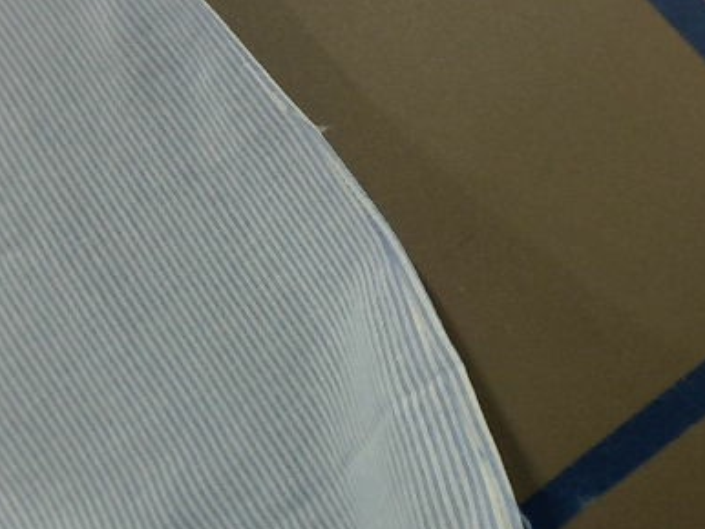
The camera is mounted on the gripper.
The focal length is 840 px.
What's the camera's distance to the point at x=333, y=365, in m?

approximately 0.216 meters

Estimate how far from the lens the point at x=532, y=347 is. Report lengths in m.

approximately 0.205 meters

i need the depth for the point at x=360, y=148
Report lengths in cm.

approximately 22.9 centimeters

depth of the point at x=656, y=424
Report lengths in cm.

approximately 19.3 centimeters

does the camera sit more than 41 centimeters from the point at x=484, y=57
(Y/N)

N

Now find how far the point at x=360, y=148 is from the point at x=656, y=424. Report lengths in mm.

approximately 104 millimeters

